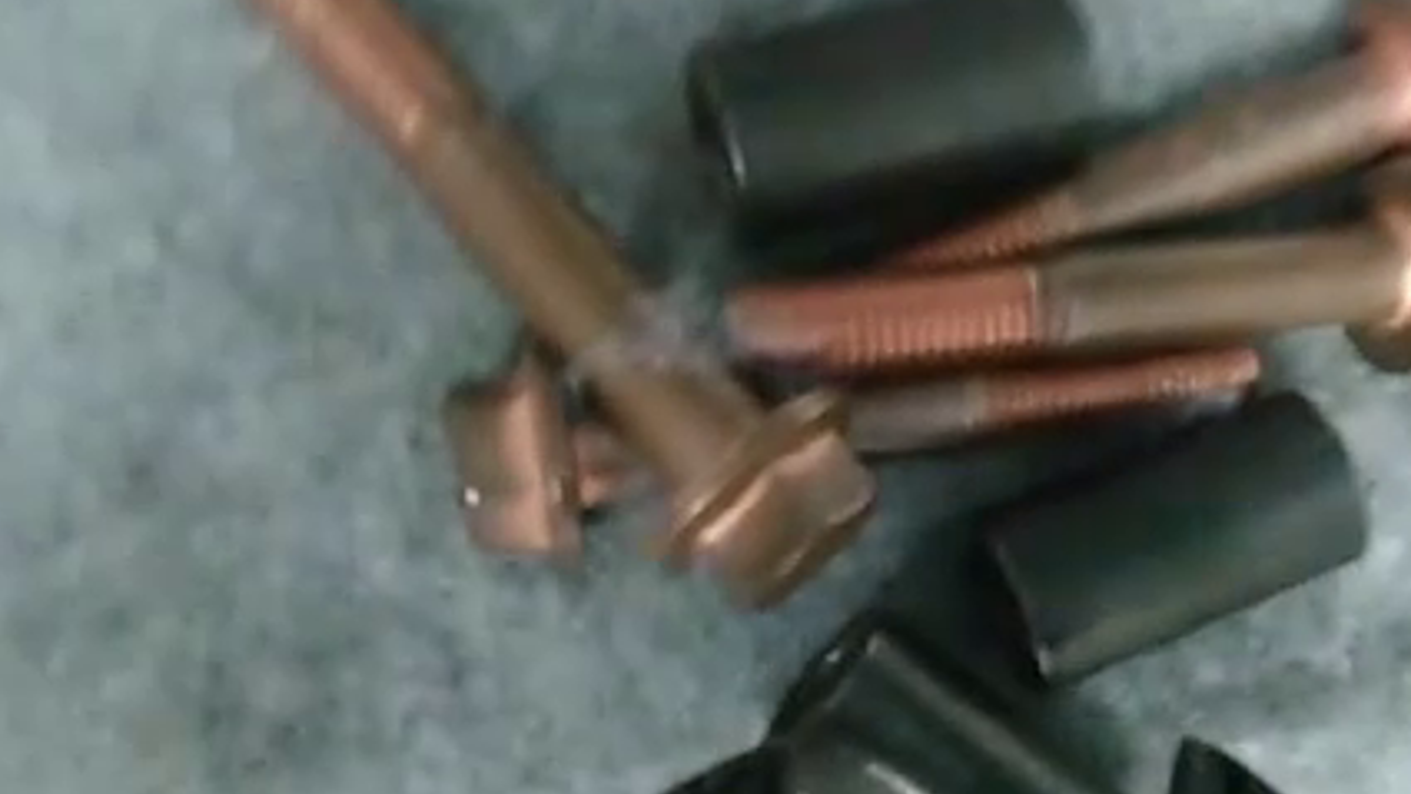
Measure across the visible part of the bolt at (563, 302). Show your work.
True size ≈ 6.4 cm
Opposite edges: (275, 26), (827, 554)
Size in the image = √((827 − 275)² + (554 − 26)²) = 764 px
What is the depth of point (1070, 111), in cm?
13.1
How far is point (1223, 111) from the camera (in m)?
0.138
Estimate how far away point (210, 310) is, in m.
0.126
